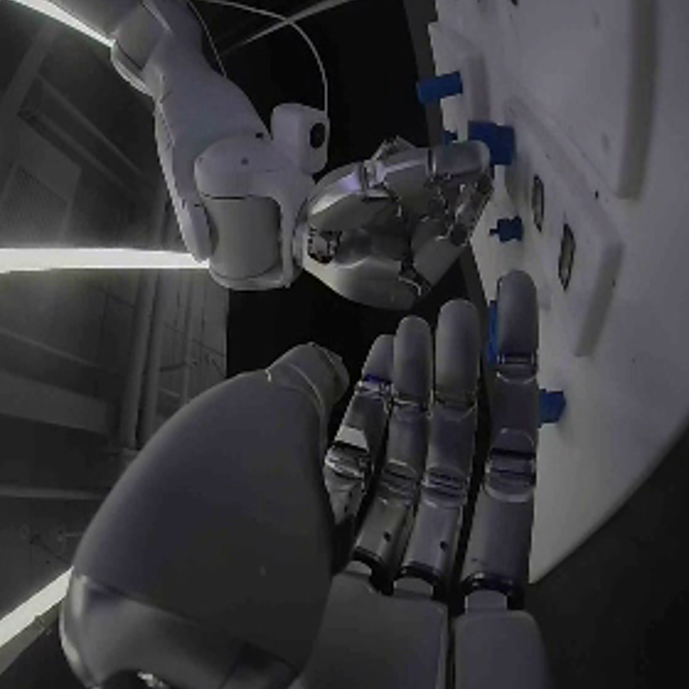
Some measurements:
- Can you tell how far the spot at (109,193) is from the camera?
- 2.06 metres.
- How far does the camera sit from the spot at (143,284)?
- 1.81 metres.
- Distance from the spot at (109,193) to the spot at (18,77)?
- 1.06 metres.
- which of the spot at (508,141) and the spot at (89,180) does the camera see from farther away
- The spot at (89,180).
